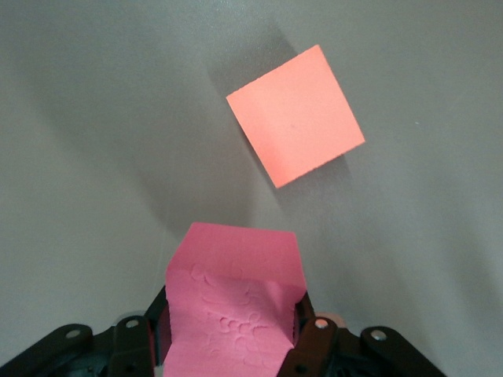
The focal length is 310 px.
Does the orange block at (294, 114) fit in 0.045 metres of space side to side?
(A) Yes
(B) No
(B) No
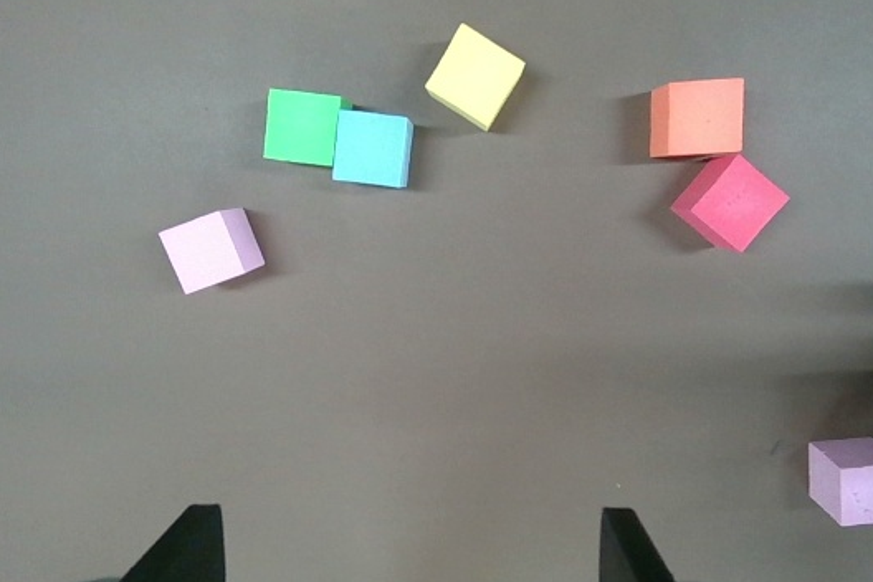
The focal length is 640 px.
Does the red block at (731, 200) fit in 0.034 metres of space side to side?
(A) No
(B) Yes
(A) No
